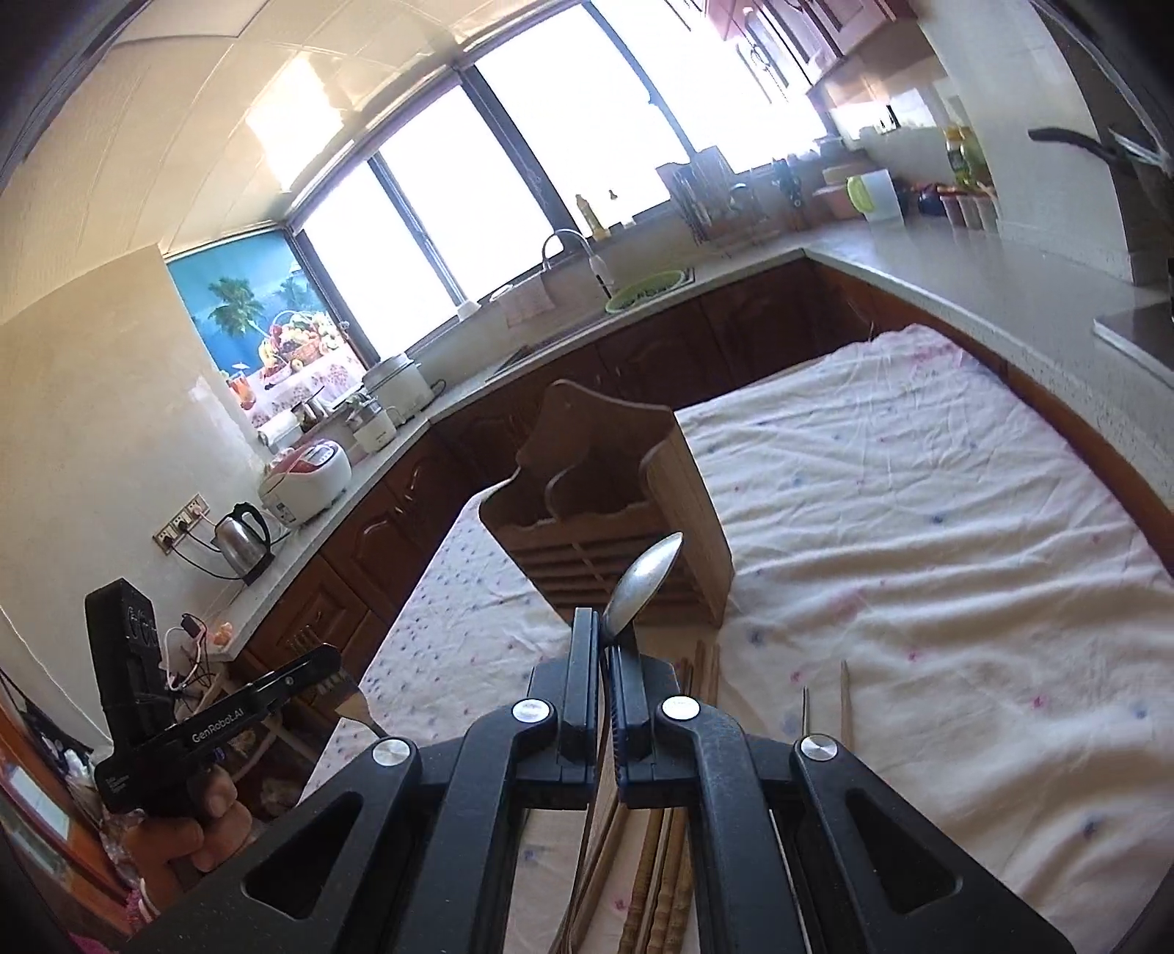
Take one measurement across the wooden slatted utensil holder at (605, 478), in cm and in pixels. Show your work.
Real size ≈ 17.8 cm
Edges: (504, 484), (727, 543)
Size in the image = √((727 - 504)² + (543 - 484)²) = 231 px
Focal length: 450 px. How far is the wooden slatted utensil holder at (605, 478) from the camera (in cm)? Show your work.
Depth = focal length × real size / size in the image = 450 × 17.8 / 231 = 34.7 cm
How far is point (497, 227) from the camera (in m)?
1.824
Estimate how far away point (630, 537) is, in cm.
28.3
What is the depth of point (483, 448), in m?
1.647
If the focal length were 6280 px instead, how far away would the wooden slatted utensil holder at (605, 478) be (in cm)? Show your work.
Depth = focal length × real size / size in the image = 6280 × 17.8 / 231 = 483.9 cm
